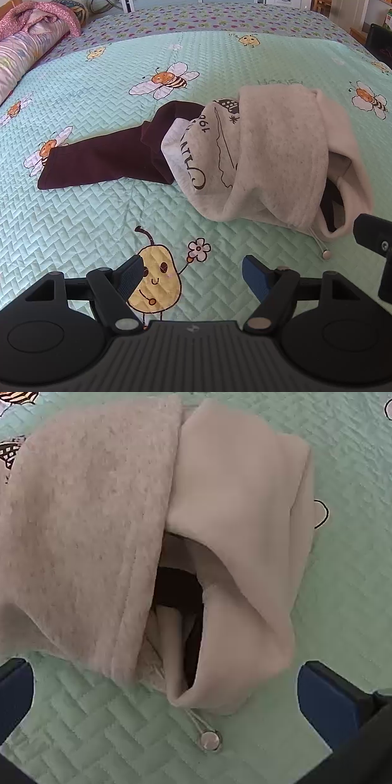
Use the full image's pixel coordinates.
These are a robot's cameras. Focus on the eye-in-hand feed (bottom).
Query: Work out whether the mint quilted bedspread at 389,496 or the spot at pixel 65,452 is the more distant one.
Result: mint quilted bedspread at 389,496
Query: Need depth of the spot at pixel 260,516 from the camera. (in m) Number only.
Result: 0.265
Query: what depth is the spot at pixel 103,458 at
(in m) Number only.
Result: 0.273
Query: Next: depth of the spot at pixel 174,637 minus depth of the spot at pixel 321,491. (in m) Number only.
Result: -0.146
